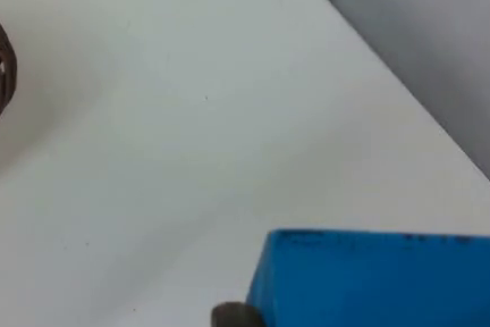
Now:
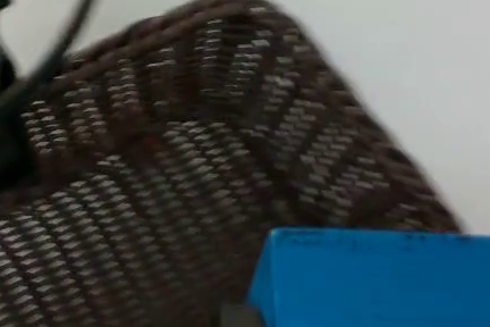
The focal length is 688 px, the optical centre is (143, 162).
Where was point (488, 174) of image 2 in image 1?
[114, 8]
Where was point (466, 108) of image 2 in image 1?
out of view
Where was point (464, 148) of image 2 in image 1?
out of view
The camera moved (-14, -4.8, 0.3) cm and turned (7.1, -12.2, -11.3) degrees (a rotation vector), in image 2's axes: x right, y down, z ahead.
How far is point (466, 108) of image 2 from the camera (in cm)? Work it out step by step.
Match in image 1: out of view, so can't triangulate
Depth ≈ 50.5 cm
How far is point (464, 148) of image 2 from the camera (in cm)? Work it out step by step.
Match in image 1: out of view, so can't triangulate
Depth ≈ 49.2 cm
